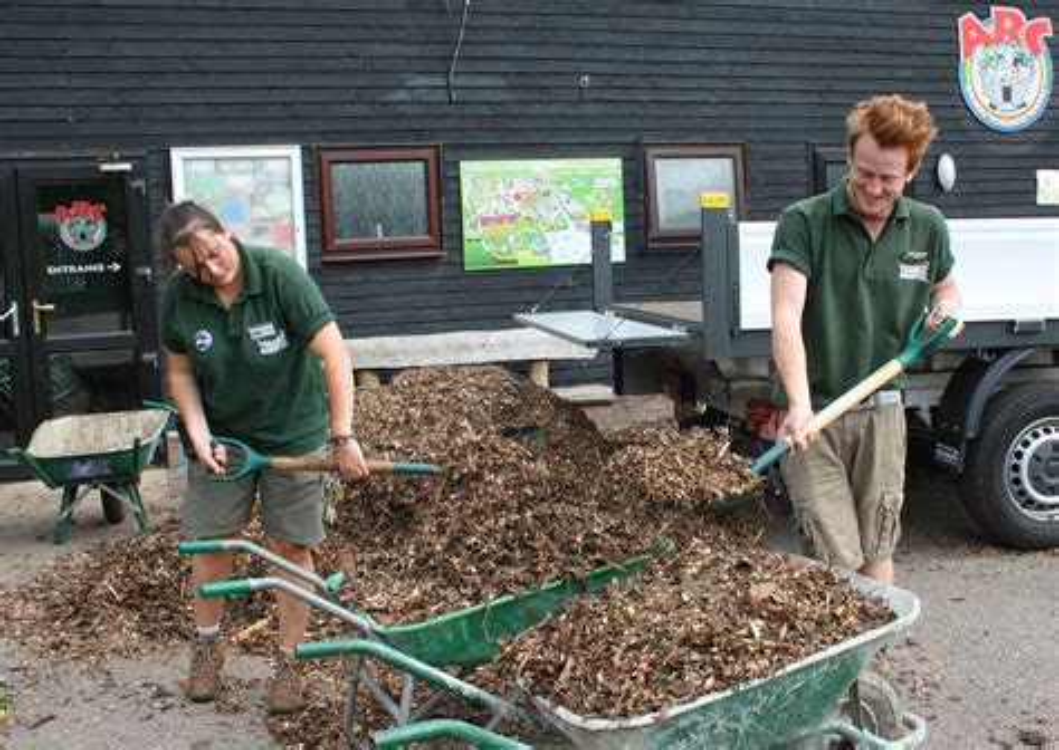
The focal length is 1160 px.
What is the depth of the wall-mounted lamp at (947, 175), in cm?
1150.8
